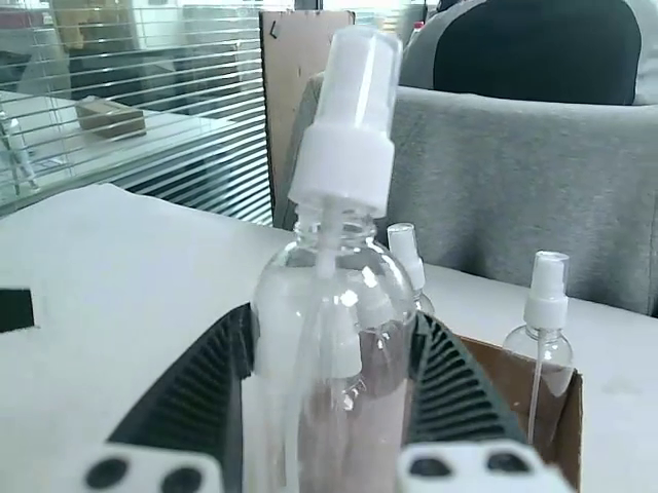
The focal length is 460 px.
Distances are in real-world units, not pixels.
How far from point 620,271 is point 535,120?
0.592 feet

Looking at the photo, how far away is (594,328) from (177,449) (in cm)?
47.4

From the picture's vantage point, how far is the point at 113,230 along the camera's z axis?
0.613m

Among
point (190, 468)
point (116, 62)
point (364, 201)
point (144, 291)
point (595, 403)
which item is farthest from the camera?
point (116, 62)

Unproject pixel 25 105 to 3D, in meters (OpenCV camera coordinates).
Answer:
(-0.527, -0.239, 0.782)

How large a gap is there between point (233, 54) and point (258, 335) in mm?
1219

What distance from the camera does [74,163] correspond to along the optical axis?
2.879 ft

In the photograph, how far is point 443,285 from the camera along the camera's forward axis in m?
0.524

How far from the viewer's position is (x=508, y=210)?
1.615ft

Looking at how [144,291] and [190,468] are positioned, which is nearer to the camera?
[190,468]

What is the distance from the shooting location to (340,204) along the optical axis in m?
0.109

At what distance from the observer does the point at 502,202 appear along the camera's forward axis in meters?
0.493

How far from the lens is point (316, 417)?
0.119 metres

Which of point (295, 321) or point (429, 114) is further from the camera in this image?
point (429, 114)

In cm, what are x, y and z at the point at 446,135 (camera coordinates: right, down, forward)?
(11.4, -11.7, 48.5)

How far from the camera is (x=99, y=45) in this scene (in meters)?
0.884

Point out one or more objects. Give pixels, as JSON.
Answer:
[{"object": "blinds", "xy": [123, 112]}]

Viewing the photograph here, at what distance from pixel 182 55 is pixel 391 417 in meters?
1.114
